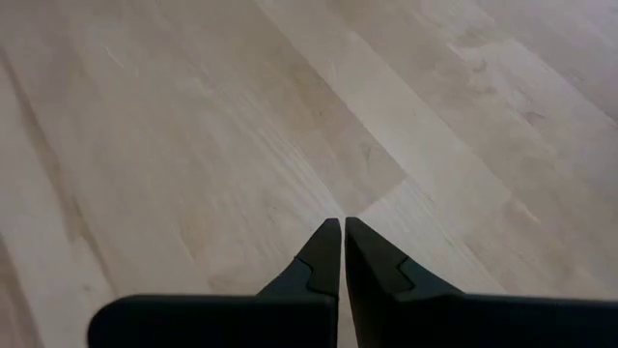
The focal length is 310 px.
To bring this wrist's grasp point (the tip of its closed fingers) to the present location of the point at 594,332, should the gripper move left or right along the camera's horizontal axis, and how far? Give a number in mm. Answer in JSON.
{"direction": "right", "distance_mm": 22}

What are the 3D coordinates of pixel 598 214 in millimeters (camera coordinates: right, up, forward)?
(180, -24, 196)

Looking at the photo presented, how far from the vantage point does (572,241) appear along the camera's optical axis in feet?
0.63

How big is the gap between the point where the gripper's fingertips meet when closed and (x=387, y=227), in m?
0.10

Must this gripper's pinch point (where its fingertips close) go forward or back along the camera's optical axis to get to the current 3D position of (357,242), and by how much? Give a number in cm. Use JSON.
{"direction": "back", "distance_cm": 2.6}

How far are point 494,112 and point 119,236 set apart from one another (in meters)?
0.27

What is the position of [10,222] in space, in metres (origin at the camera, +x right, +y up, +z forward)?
(-0.198, -0.031, 0.204)

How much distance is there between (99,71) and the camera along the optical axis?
0.791 feet

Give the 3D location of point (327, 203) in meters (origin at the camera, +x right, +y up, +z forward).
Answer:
(0.010, -0.018, 0.203)

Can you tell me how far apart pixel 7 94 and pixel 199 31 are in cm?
15.2

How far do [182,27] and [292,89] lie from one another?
109mm

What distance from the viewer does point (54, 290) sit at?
189 millimetres

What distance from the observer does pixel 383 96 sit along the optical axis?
22.7 cm

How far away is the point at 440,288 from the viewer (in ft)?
0.20

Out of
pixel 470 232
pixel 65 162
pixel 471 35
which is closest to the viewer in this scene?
pixel 470 232

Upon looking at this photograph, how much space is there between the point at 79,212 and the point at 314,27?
8.46 inches

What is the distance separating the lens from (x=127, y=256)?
0.639 feet

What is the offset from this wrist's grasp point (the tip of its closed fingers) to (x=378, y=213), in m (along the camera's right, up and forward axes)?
(0.031, -0.005, 0.091)

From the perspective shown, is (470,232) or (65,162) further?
(65,162)

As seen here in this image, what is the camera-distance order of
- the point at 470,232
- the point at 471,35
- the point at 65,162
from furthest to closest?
the point at 471,35
the point at 65,162
the point at 470,232

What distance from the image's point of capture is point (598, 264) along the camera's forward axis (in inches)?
7.33

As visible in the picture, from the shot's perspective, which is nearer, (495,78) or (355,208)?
(355,208)

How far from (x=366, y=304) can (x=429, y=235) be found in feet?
0.44

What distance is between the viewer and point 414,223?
0.20m

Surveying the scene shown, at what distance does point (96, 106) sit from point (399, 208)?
9.05 inches

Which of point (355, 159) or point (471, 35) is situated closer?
point (355, 159)

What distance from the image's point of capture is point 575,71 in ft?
0.76
